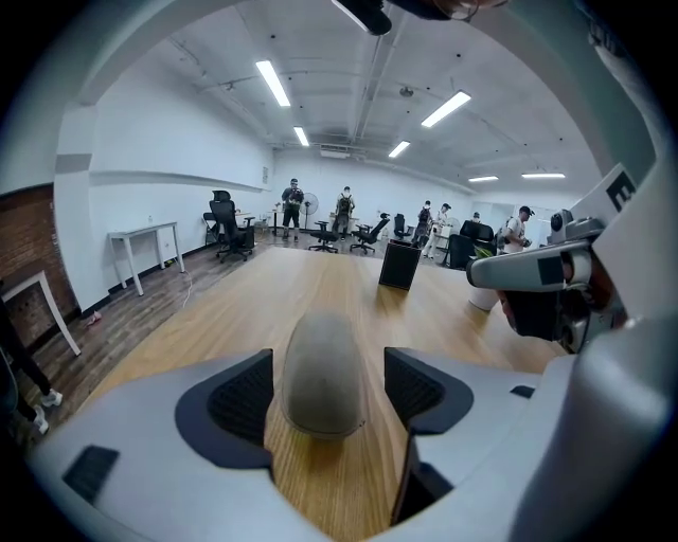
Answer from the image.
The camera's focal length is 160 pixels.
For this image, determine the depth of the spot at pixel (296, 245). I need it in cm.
It's about 387.9 cm away.

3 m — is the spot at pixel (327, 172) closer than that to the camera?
Nope.

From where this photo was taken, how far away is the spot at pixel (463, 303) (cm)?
Approximately 37.5 cm.

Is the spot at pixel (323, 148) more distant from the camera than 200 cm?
Yep.

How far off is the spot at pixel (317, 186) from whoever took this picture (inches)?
Around 211.3 in.

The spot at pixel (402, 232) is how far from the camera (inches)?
230.8 in.

